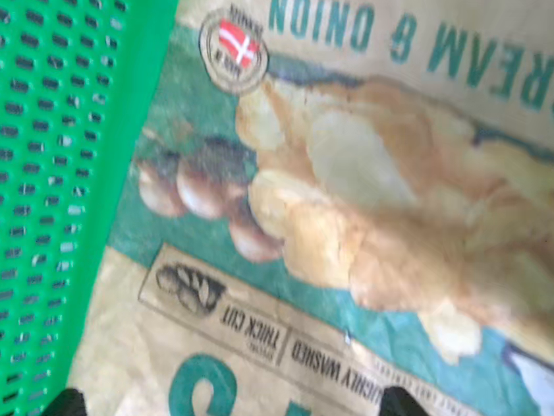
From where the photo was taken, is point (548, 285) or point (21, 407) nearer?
point (548, 285)

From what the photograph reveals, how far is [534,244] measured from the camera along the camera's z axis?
126mm

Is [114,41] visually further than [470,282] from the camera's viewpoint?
Yes

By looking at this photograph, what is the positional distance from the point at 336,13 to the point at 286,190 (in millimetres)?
55

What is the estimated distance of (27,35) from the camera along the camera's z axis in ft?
0.45

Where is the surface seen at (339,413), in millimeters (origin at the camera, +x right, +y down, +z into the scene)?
(19, 61, 154)

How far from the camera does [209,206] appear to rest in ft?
0.52

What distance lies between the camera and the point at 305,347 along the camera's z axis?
15.7 centimetres

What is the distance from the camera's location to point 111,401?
16.2 cm

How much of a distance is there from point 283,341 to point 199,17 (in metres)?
0.11

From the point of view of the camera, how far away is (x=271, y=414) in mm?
156

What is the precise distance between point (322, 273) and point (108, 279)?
0.264 ft

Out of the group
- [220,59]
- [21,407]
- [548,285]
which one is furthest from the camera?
[21,407]

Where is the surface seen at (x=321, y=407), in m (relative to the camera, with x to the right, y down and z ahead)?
(0.014, 0.060, 0.155)

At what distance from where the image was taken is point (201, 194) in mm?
159

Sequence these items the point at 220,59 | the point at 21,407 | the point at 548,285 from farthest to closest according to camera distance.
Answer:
1. the point at 21,407
2. the point at 220,59
3. the point at 548,285

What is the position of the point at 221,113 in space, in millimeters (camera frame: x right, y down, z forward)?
(-20, -31, 152)

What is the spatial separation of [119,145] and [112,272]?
4.9 cm

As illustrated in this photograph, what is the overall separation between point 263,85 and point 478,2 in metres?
0.07

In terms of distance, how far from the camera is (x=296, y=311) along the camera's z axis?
158 mm

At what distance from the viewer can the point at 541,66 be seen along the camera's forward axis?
113mm

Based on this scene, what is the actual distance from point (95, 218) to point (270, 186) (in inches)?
3.16
